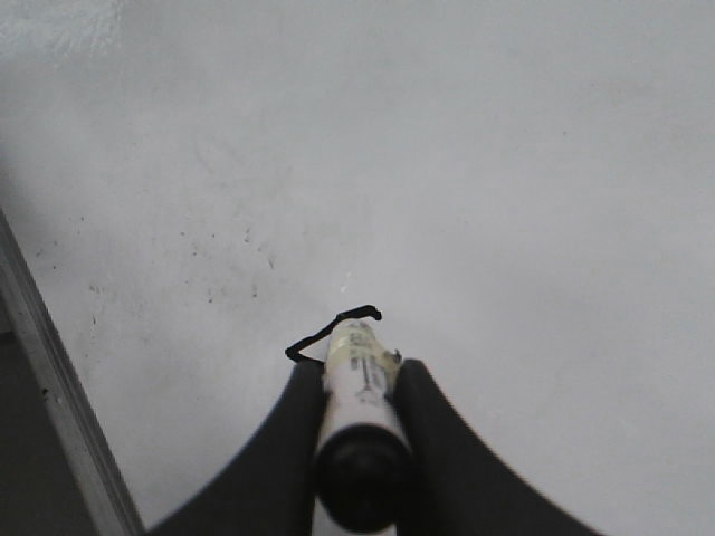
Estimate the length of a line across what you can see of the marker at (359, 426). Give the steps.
Real span ~ 1.3 cm
Edge pixels: (322, 426), (400, 426)
Span in the image = 400 - 322 = 78 px
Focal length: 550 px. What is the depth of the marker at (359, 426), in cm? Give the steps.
Depth = focal length * real span / span in the image = 550 * 1.3 / 78 = 9.2 cm
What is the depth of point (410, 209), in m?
0.23
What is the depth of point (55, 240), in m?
0.30
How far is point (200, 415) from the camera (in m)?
0.24
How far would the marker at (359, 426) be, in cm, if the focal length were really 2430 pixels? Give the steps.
Depth = focal length * real span / span in the image = 2430 * 1.3 / 78 = 40.5 cm
